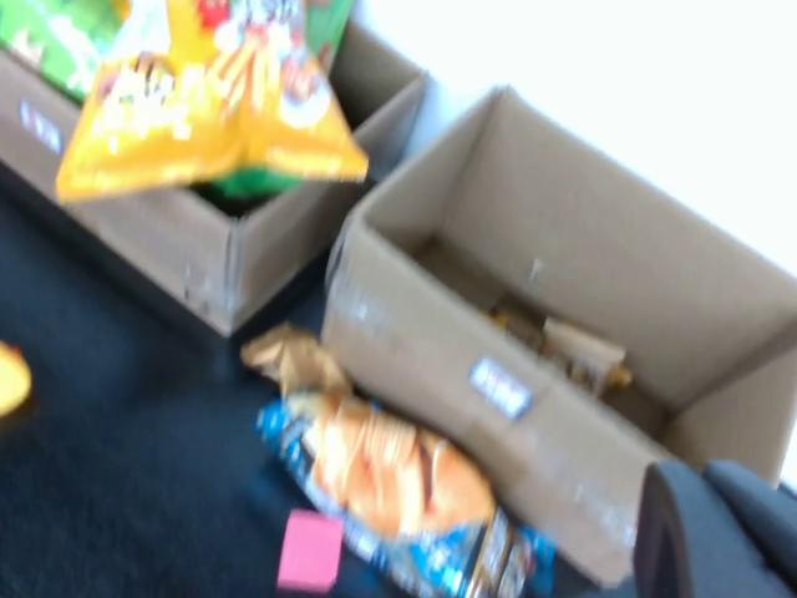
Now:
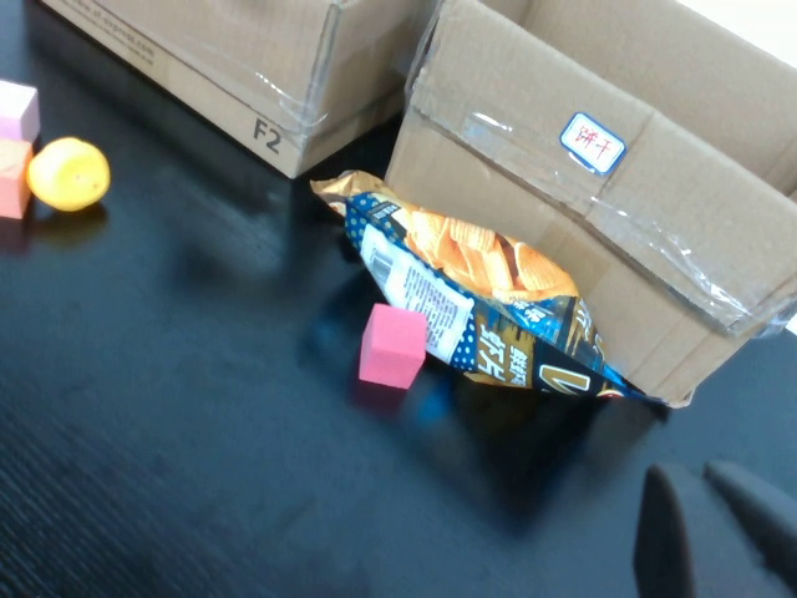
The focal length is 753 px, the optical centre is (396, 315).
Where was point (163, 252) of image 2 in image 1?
[85, 459]
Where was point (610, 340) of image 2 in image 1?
[537, 523]
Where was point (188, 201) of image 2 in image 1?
[114, 387]
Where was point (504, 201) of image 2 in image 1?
[429, 392]
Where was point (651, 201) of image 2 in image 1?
[558, 448]
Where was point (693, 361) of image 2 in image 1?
[611, 564]
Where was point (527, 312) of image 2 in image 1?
[432, 553]
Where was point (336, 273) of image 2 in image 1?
[263, 456]
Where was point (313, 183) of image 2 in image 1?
[244, 350]
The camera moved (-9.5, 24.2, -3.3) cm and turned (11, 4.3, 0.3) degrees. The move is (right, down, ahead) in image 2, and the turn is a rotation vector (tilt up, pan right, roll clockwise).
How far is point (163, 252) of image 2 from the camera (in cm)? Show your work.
Match in image 1: (85, 459)
Lens distortion: small
Without the rotation = (85, 459) rotated by (-11, -4.3, -0.3) degrees = (-3, 627)
Disparity in y = 627 − 252 = 375 px
Pixels from centre = 627 − 315 = 312 px
Depth = (focal length × move down − pixels from centre × move ahead) ÷ disparity = (753 × 24.2 − 312 × (-3.3)) ÷ 375 = (18222.6 − (-1029.6)) ÷ 375 = 19252.2 ÷ 375 = 51.3 cm
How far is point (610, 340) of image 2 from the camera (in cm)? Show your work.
Match in image 1: (537, 523)
Lens distortion: small
Without the rotation = (537, 523) rotated by (-11, -4.3, -0.3) degrees = (489, 685)
Disparity in y = 685 − 340 = 345 px
Pixels from centre = 685 − 315 = 370 px
Depth = (focal length × move down − pixels from centre × move ahead) ÷ disparity = (753 × 24.2 − 370 × (-3.3)) ÷ 345 = (18222.6 − (-1221)) ÷ 345 = 19443.6 ÷ 345 = 56.4 cm
